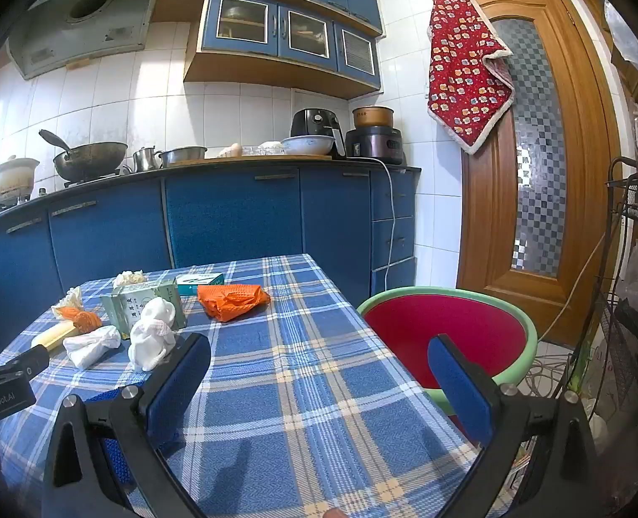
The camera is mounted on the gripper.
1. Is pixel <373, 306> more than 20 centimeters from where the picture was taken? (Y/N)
Y.
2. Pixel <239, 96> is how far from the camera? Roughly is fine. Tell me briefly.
Estimated at 111 centimeters.
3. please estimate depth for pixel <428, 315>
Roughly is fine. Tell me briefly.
Somewhere near 39 centimeters.
